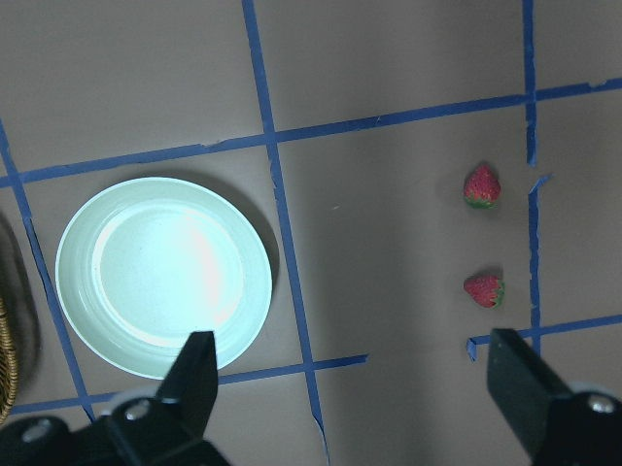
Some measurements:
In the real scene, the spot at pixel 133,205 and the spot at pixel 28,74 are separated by 140 mm, point to point.
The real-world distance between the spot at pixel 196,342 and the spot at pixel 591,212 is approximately 430 mm.
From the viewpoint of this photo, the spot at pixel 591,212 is 438 mm away.
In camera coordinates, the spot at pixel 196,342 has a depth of 133 mm.
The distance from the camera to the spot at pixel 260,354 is 463 mm.
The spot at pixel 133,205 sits 411 mm from the camera.
